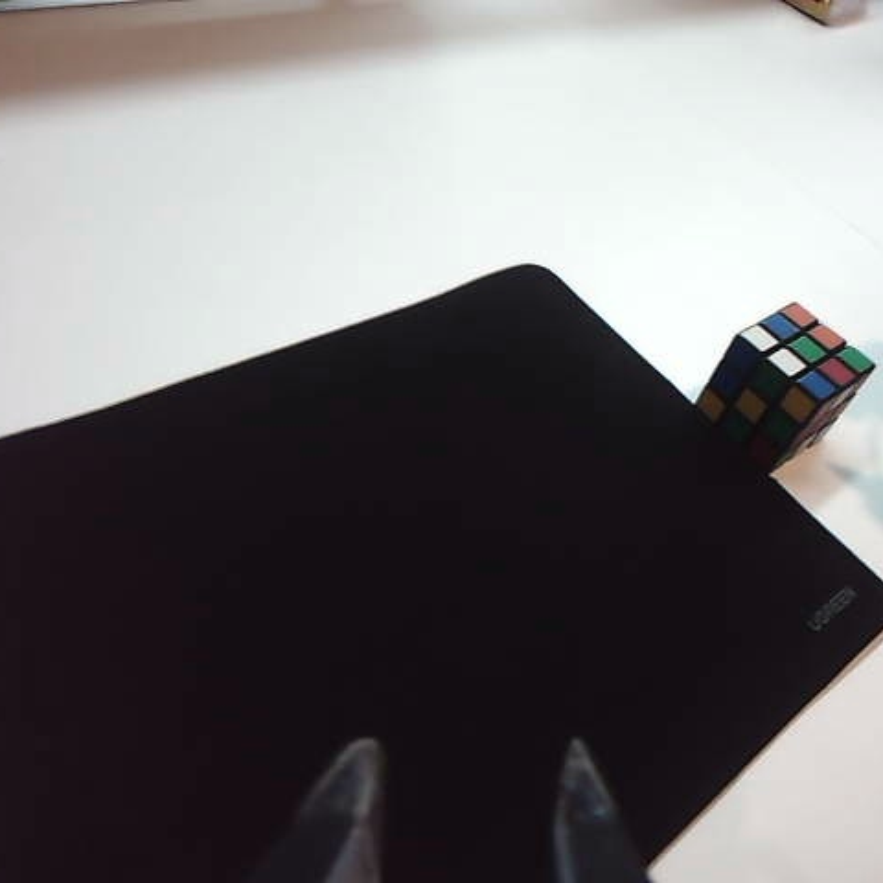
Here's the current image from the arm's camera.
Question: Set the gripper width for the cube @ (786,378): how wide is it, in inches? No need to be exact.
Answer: 3 in

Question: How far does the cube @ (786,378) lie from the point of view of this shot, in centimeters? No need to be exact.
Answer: 42 cm

